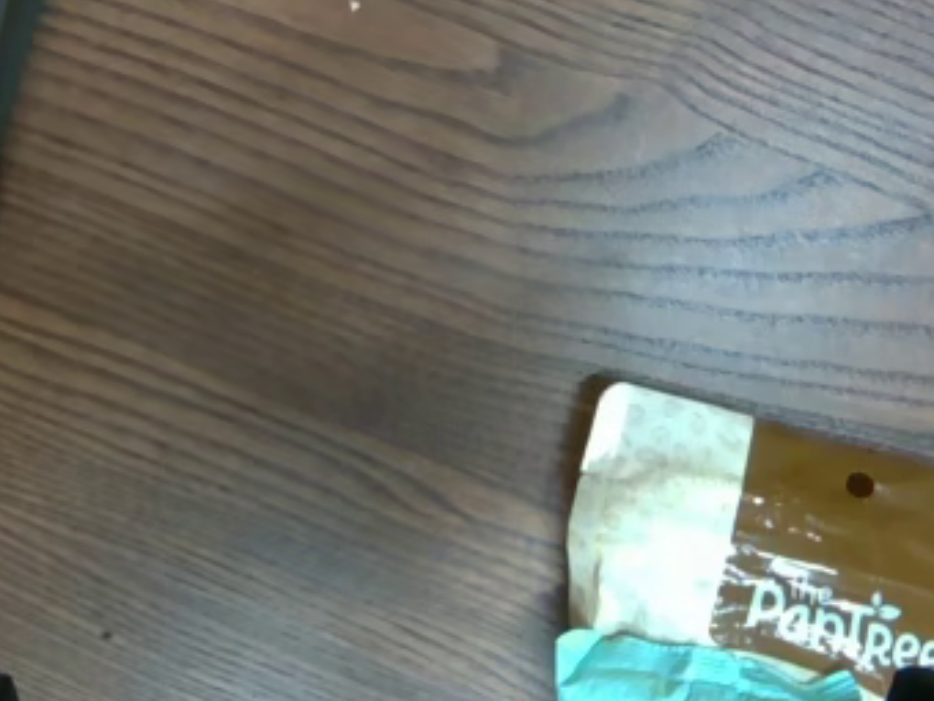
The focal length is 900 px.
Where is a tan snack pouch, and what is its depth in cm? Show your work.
Pixel: (778, 542)
Opposite edges: (796, 667), (858, 448)
Apparent size = √((858 − 796)² + (667 − 448)²) = 228 px
Real size ≈ 6.4 cm
Distance = focal length × real size / apparent size = 900 × 6.4 / 228 = 25.3 cm
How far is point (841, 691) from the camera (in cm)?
23.4
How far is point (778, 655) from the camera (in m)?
0.240
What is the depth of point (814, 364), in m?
0.265
